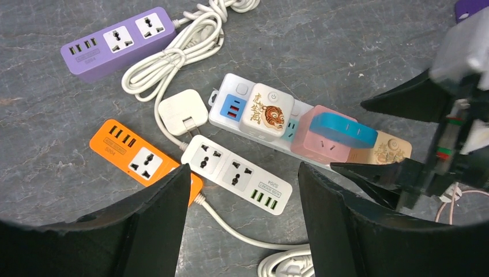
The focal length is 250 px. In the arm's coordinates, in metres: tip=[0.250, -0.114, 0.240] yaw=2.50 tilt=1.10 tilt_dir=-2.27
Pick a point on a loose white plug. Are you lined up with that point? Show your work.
Loose white plug: pixel (182, 112)
Where the gripper would land if lowered vertically: (229, 184)
Error right in the picture ≈ -0.071 m
Error up in the picture ≈ 0.103 m
Picture right, in the arm's axes = (cos(yaw), sin(yaw)) = (cos(2.50), sin(2.50)) = (-0.801, 0.598)
Picture up, in the arm's axes = (-sin(yaw), cos(yaw)) = (-0.598, -0.801)
Move = error right × picture right + error up × picture up = -0.071 × (-0.801, 0.598) + 0.103 × (-0.598, -0.801) = (-0.005, -0.125) m
Target = tip + move = (0.250, -0.114) + (-0.005, -0.125) = (0.245, -0.239) m
Length of the move = √((-0.005)² + (-0.125)²) = 0.125 m
Lined up (within 0.02 m)? 0.125 ≥ 0.02, so no
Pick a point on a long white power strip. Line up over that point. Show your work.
Long white power strip: pixel (219, 107)
Where the gripper would land if lowered vertically: (229, 184)
Error right in the picture ≈ -0.018 m
Error up in the picture ≈ 0.109 m
Picture right, in the arm's axes = (cos(yaw), sin(yaw)) = (cos(2.50), sin(2.50)) = (-0.801, 0.598)
Picture up, in the arm's axes = (-sin(yaw), cos(yaw)) = (-0.598, -0.801)
Move = error right × picture right + error up × picture up = -0.018 × (-0.801, 0.598) + 0.109 × (-0.598, -0.801) = (-0.051, -0.098) m
Target = tip + move = (0.250, -0.114) + (-0.051, -0.098) = (0.199, -0.212) m
Length of the move = √((-0.051)² + (-0.098)²) = 0.110 m
Lined up before moving (within 0.02 m)? 0.110 ≥ 0.02, so no
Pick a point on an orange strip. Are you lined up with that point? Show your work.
Orange strip: pixel (135, 153)
Where the gripper would land if lowered vertically: (229, 184)
Error right in the picture ≈ -0.127 m
Error up in the picture ≈ 0.040 m
Picture right, in the arm's axes = (cos(yaw), sin(yaw)) = (cos(2.50), sin(2.50)) = (-0.801, 0.598)
Picture up, in the arm's axes = (-sin(yaw), cos(yaw)) = (-0.598, -0.801)
Move = error right × picture right + error up × picture up = -0.127 × (-0.801, 0.598) + 0.040 × (-0.598, -0.801) = (0.078, -0.108) m
Target = tip + move = (0.250, -0.114) + (0.078, -0.108) = (0.328, -0.222) m
Length of the move = √(0.078² + (-0.108)²) = 0.133 m
Lined up (within 0.02 m)? 0.133 ≥ 0.02, so no
